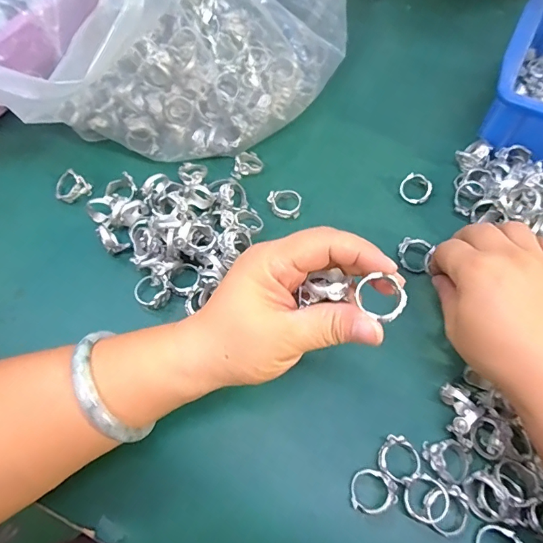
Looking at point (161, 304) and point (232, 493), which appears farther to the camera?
point (161, 304)

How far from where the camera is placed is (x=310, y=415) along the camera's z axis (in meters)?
0.294

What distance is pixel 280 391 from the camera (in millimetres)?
299

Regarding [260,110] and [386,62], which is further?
[386,62]

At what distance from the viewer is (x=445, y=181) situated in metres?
0.371

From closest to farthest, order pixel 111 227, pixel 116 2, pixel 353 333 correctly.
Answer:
pixel 353 333 < pixel 116 2 < pixel 111 227

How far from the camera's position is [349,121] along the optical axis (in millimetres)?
407

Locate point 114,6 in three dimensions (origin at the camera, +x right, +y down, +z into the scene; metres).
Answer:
(-0.092, -0.155, 0.242)

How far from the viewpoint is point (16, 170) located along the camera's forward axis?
381mm

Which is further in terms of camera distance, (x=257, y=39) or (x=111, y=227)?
(x=257, y=39)

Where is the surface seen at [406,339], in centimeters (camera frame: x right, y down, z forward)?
(10.0, 5.0, 31.4)

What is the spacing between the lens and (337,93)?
0.423m

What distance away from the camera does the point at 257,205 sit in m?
0.363

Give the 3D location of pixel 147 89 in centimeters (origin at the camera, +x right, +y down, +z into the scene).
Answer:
(-11.1, -16.4, 37.5)

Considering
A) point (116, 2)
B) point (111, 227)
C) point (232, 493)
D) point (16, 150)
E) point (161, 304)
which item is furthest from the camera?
point (16, 150)

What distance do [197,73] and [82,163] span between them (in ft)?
0.432

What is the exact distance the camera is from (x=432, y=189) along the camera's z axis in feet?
1.196

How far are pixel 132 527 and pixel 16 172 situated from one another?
0.310 metres

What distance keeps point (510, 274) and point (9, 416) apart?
284mm

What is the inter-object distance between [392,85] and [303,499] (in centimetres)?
38.3

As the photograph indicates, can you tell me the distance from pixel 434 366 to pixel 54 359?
9.84 inches

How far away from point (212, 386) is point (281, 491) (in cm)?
9.7

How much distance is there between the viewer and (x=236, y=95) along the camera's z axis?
38.0 centimetres
